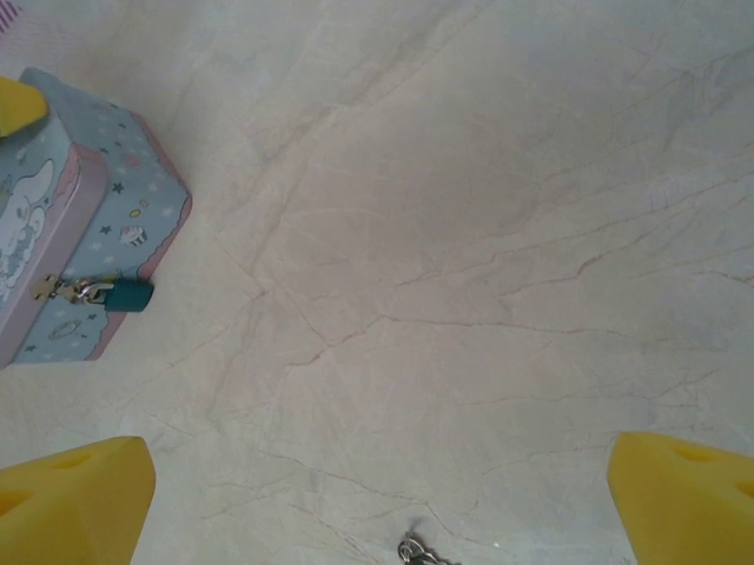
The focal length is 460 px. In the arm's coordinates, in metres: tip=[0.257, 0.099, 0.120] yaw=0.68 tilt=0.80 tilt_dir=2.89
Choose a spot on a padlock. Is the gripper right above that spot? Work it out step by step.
Padlock: at (131, 296)
Going straight down, the gripper lands at: (524, 405)
Error right in the picture ~ -0.261 m
Error up in the picture ~ 0.064 m
Picture right, in the arm's axes = (cos(yaw), sin(yaw)) = (cos(0.68), sin(0.68)) = (0.778, 0.629)
Picture up, in the arm's axes = (-sin(yaw), cos(yaw)) = (-0.629, 0.778)
Move = error right * picture right + error up * picture up = -0.261 * (0.778, 0.629) + 0.064 * (-0.629, 0.778) = (-0.243, -0.114) m
Target = tip + move = (0.257, 0.099) + (-0.243, -0.114) = (0.014, -0.015) m
Distance to move = sqrt((-0.243)**2 + (-0.114)**2) = 0.268 m
Lined up (within 0.02 m)? 0.268 >= 0.02, so no
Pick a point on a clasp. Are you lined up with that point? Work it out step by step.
Clasp: at (51, 286)
Going straight down, the gripper lands at: (524, 405)
Error right in the picture ~ -0.267 m
Error up in the picture ~ 0.066 m
Picture right, in the arm's axes = (cos(yaw), sin(yaw)) = (cos(0.68), sin(0.68)) = (0.778, 0.629)
Picture up, in the arm's axes = (-sin(yaw), cos(yaw)) = (-0.629, 0.778)
Move = error right * picture right + error up * picture up = -0.267 * (0.778, 0.629) + 0.066 * (-0.629, 0.778) = (-0.249, -0.117) m
Target = tip + move = (0.257, 0.099) + (-0.249, -0.117) = (0.008, -0.018) m
Distance to move = sqrt((-0.249)**2 + (-0.117)**2) = 0.275 m
Lined up (within 0.02 m)? 0.275 >= 0.02, so no
